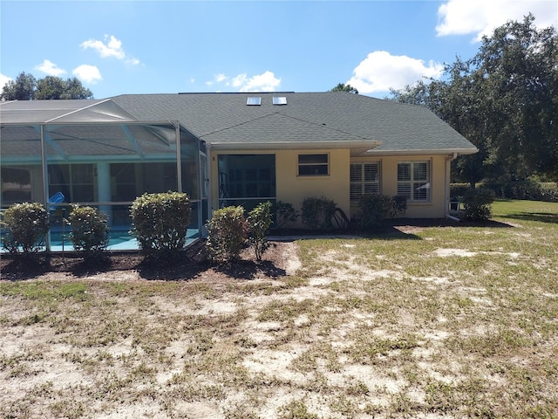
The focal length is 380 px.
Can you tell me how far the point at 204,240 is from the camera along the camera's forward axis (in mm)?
9742

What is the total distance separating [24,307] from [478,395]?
5162 millimetres

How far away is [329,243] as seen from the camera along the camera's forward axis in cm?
914

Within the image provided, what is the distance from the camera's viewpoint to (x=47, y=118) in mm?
8156

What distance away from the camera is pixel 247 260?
733 cm

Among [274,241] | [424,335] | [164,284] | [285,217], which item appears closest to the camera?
[424,335]

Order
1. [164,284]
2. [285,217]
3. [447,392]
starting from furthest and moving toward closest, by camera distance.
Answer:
[285,217] > [164,284] > [447,392]

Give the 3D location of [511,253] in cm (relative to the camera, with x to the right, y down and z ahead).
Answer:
(487, 92, 787)

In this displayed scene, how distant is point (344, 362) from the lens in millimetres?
3307

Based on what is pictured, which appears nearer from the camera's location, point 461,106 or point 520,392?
point 520,392

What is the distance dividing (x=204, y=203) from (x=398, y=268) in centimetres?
583

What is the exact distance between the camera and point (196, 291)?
5492 millimetres

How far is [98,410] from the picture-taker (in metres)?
2.68

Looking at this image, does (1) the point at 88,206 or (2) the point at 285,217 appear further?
(2) the point at 285,217

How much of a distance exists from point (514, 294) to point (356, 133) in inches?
384

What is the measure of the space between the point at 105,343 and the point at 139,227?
3.42 m

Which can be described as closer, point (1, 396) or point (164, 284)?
point (1, 396)

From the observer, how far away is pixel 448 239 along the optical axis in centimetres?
954

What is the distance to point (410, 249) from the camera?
8.35 meters

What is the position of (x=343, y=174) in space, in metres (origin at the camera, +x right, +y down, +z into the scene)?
(2.00, -1.09, 11.59)

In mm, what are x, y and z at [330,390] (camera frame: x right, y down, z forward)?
(399, 1391, 2887)

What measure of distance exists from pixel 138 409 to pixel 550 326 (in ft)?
13.6

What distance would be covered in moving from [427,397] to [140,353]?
8.23ft
